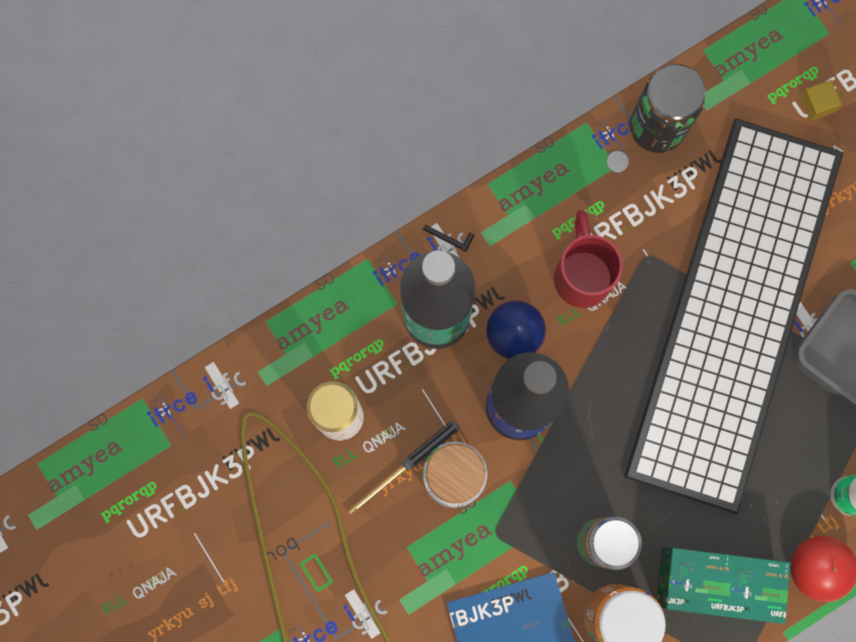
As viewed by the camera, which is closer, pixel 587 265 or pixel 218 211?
pixel 587 265

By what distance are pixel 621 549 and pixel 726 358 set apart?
0.278 meters

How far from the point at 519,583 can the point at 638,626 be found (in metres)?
0.172

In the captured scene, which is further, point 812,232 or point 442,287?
point 812,232

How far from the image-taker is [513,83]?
7.451ft

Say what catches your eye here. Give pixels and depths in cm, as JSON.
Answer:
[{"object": "can", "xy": [335, 410], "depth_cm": 144.5}, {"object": "bottle", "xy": [437, 298], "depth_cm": 136.5}]

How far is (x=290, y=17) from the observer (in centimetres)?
228.8

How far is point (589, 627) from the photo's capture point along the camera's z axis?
148.8cm

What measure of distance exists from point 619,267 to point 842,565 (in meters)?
0.394

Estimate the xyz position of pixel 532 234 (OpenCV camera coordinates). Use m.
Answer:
(0.121, -0.099, 1.609)

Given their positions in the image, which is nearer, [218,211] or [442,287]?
[442,287]

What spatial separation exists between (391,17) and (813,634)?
1180mm

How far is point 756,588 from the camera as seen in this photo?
147.8 cm

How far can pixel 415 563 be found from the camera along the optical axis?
155.4 centimetres

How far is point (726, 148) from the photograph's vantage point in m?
1.610

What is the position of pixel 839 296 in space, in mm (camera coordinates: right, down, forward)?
(462, -28, 1572)

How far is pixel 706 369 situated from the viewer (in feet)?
5.142

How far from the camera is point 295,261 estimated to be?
2.227m
